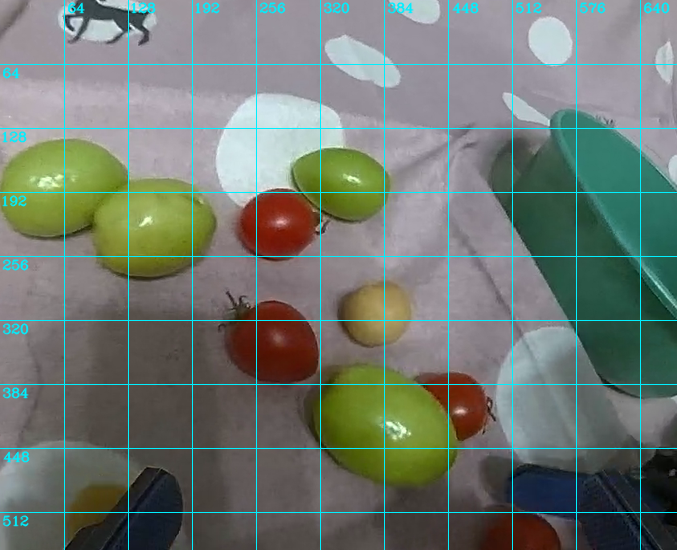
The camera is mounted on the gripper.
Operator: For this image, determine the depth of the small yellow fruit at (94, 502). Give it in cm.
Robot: 10.7
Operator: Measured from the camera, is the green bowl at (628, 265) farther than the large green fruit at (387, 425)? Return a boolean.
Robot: true
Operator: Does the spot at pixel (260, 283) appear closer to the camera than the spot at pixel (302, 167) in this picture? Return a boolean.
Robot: true
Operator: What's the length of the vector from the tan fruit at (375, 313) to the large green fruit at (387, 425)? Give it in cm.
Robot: 5.3
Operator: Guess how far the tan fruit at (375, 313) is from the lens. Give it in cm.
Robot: 18.8
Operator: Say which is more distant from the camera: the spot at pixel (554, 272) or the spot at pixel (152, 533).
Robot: spot at pixel (554, 272)
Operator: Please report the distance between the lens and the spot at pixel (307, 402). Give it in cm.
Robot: 17.3
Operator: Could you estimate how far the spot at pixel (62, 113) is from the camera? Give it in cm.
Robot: 18.0
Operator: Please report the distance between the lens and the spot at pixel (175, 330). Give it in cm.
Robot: 16.9
